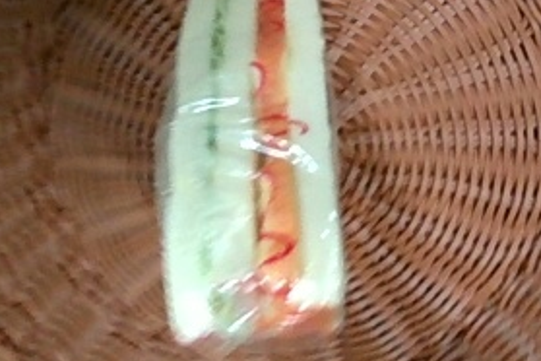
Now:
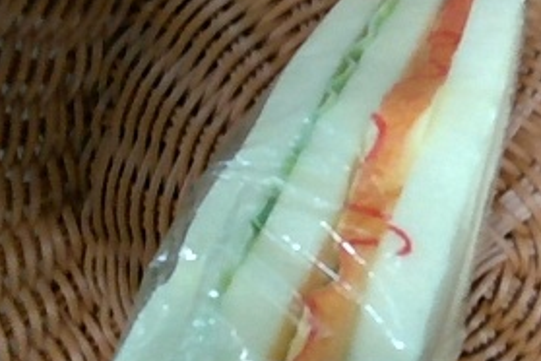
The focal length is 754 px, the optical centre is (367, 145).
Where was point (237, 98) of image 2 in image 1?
[145, 47]
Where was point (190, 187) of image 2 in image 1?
[121, 115]
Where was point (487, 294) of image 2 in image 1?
hidden
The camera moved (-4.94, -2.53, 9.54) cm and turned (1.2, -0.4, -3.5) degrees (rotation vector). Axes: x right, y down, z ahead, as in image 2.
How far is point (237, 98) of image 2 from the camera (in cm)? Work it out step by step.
Match in image 1: (145, 47)
Lens distortion: small
Without the rotation = (145, 47) rotated by (-1.2, 0.4, 3.5) degrees = (157, 50)
Disparity in x = 157 − 237 = -80 px
Pixels from centre = 157 − 367 = -210 px
Depth = (focal length × move right − pixels from centre × move ahead) ÷ disparity = (754 × (-4.94) − (-210) × 9.54) ÷ (-80) = (-3724.76 − (-2003.4)) ÷ (-80) = -1721.36 ÷ (-80) = 21.5 cm
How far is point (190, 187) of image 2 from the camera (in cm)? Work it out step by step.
Match in image 1: (121, 115)
Lens distortion: small
Without the rotation = (121, 115) rotated by (-1.2, 0.4, 3.5) degrees = (129, 116)
Disparity in y = 116 − 187 = -71 px
Pixels from centre = 116 − 145 = -29 px
Depth = (focal length × move down − pixels from centre × move ahead) ÷ disparity = (754 × (-2.53) − (-29) × 9.54) ÷ (-71) = (-1907.62 − (-276.66)) ÷ (-71) = -1630.96 ÷ (-71) = 23.0 cm
